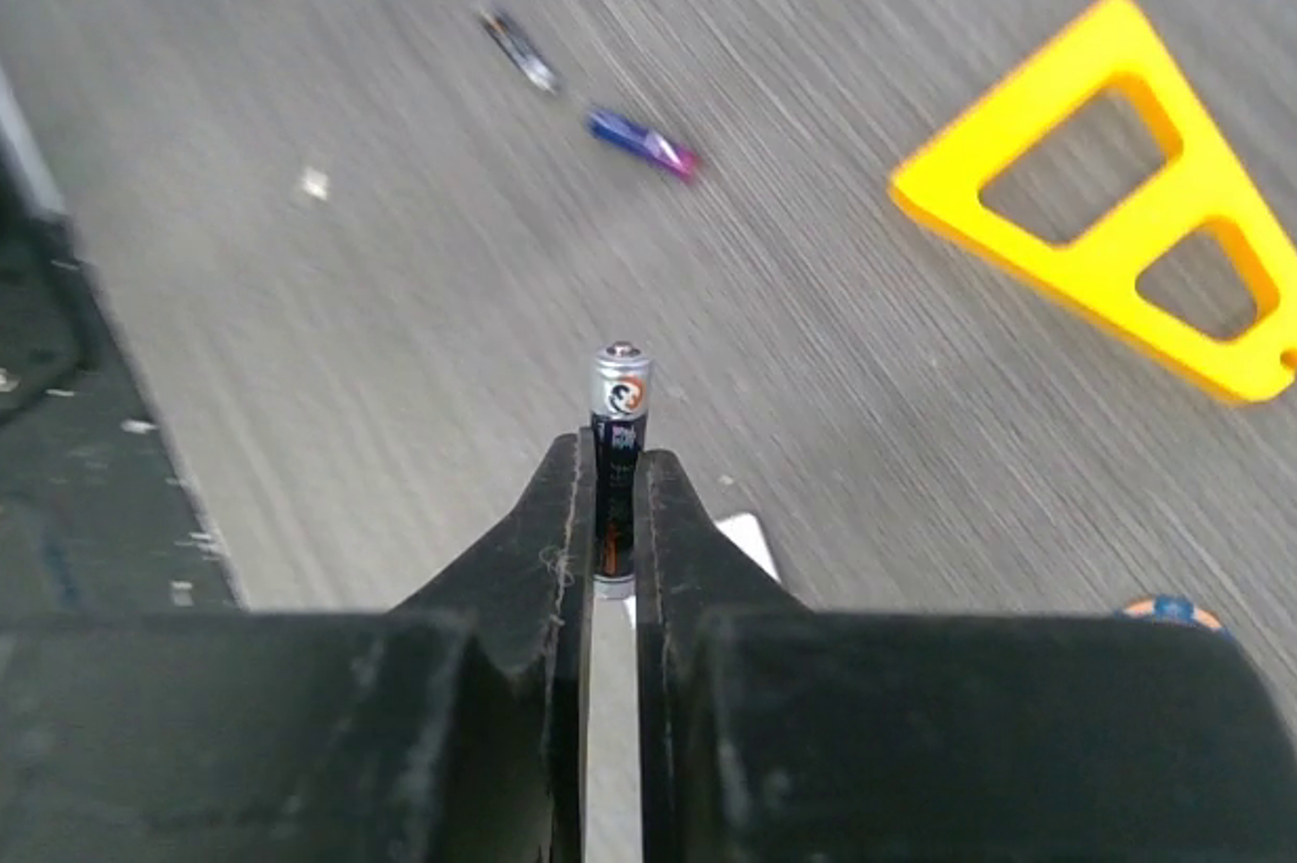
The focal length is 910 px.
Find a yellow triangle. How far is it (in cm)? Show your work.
Pixel: (1127, 201)
Endpoints: (999, 83), (1259, 401)
Apparent span = sqrt((1259 - 999)^2 + (401 - 83)^2) = 411 px
True span ≈ 12.4 cm
Distance from the camera = focal length * true span / apparent span = 910 * 12.4 / 411 = 27.5 cm
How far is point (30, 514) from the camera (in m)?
0.351
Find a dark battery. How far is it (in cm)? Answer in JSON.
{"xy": [519, 47], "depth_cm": 34.3}
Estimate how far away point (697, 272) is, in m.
0.320
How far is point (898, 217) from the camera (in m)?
0.310
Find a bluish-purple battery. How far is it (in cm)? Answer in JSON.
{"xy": [643, 139], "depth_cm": 32.4}
